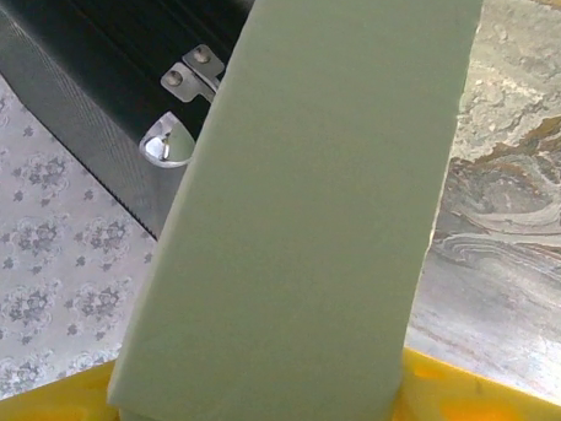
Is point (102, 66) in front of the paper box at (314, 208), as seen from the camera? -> No
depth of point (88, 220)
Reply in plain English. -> Along the camera's viewing axis, point (88, 220) is 620 millimetres out.
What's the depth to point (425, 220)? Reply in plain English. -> The estimated depth of point (425, 220) from the camera is 81 millimetres.
